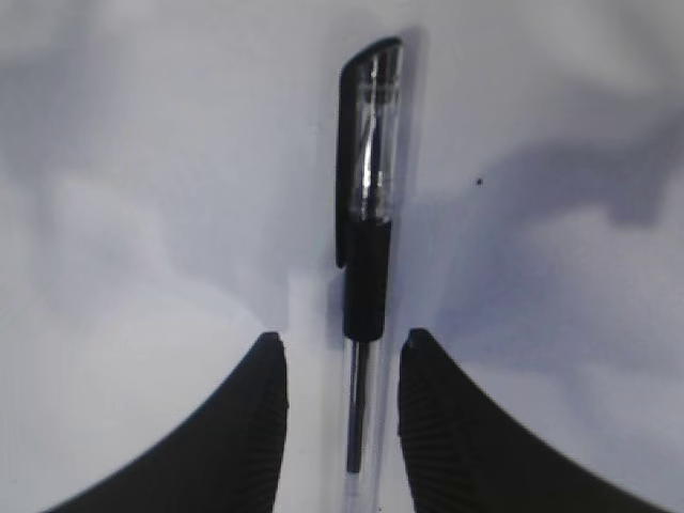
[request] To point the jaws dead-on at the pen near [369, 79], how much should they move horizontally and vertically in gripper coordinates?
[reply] Right: 0.7 centimetres, up: 5.8 centimetres.
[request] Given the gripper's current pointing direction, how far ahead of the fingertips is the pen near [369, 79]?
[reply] 1.0 centimetres.
